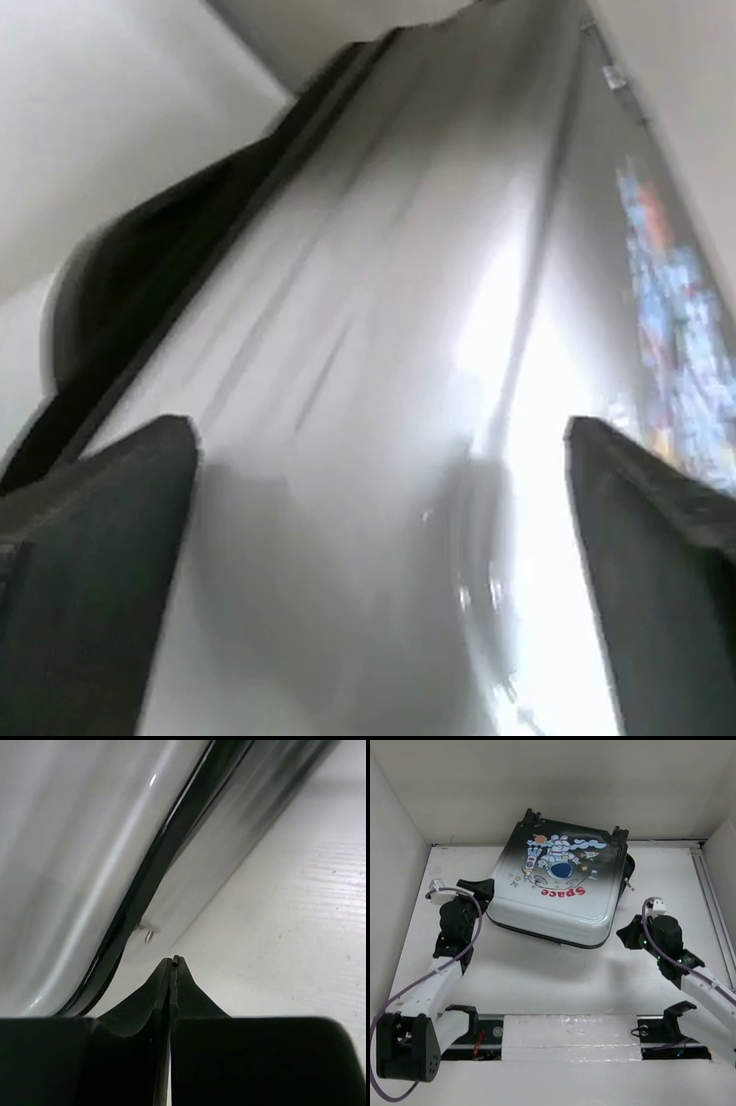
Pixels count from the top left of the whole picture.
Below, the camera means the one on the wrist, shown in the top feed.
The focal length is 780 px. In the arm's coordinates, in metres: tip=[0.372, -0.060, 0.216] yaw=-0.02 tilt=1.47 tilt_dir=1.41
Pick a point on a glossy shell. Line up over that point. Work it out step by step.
Glossy shell: pixel (426, 258)
Going straight down, the gripper lands at: (309, 453)
Error right in the picture ≈ 0.016 m
Error up in the picture ≈ 0.050 m
Picture right, in the arm's axes = (cos(yaw), sin(yaw)) = (cos(-0.02), sin(-0.02)) = (1.000, -0.020)
Picture up, in the arm's axes = (-sin(yaw), cos(yaw)) = (0.020, 1.000)
Move = error right * picture right + error up * picture up = 0.016 * (1.000, -0.020) + 0.050 * (0.020, 1.000) = (0.017, 0.050) m
New position = tip + move = (0.372, -0.060) + (0.017, 0.050) = (0.389, -0.010) m
Length of the move = sqrt(0.017^2 + 0.050^2) = 0.053 m
Lined up before moving (within 0.02 m)? 0.053 >= 0.02, so no
